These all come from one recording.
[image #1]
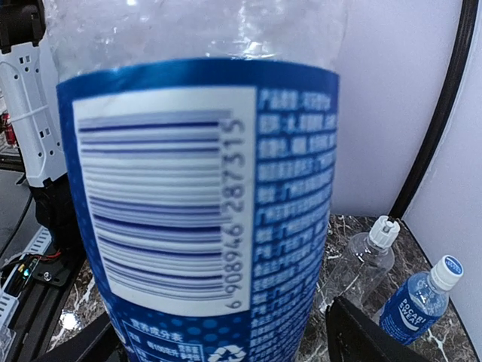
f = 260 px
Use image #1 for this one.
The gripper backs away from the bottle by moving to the left.
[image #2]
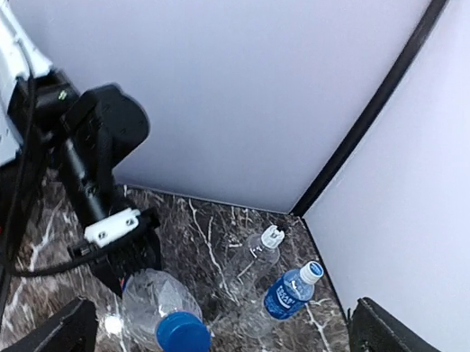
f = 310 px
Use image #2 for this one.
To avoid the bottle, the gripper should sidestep right.
